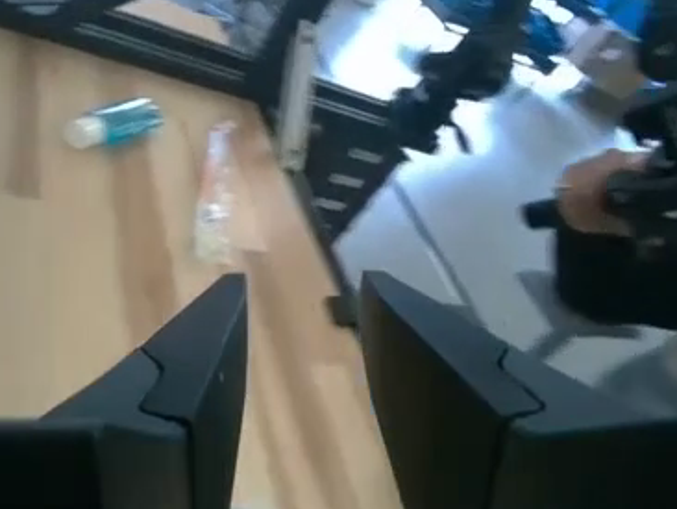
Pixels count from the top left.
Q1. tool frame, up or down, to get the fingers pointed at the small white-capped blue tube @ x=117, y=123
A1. down

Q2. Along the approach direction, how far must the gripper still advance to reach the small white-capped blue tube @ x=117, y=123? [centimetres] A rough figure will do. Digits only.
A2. 37

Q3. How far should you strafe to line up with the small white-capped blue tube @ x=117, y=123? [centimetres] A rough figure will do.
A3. 12 to the left

